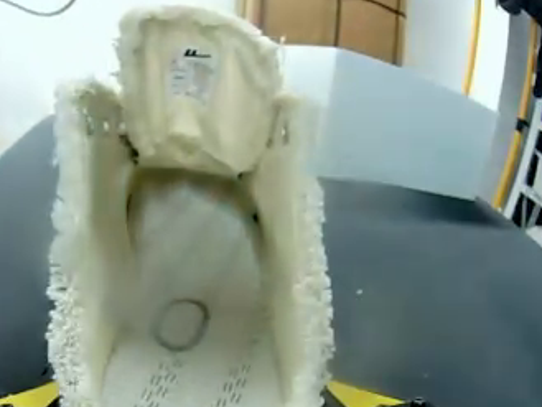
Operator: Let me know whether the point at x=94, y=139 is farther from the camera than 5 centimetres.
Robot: yes
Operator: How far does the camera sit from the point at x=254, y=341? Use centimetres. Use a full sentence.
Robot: The range from the camera to the point at x=254, y=341 is 12.9 centimetres.
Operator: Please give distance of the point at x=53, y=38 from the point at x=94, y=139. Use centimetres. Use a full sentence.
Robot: A straight line from the point at x=53, y=38 to the point at x=94, y=139 would be 150.2 centimetres long.
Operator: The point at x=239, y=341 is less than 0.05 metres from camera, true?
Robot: no
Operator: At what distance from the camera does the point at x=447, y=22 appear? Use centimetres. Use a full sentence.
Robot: The estimated depth of the point at x=447, y=22 from the camera is 147.2 centimetres.
